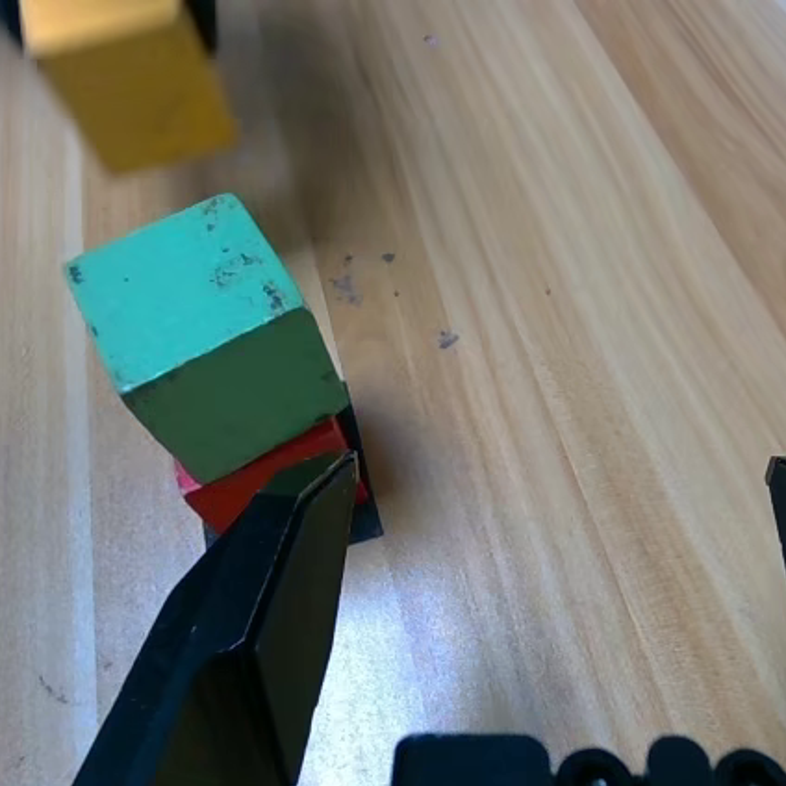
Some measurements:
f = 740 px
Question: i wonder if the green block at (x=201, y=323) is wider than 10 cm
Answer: No.

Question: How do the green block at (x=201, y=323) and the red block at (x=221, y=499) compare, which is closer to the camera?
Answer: The green block.

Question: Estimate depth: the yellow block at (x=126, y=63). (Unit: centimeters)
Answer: 20.0 cm.

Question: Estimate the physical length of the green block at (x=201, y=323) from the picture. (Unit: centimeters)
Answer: 5.6 cm.

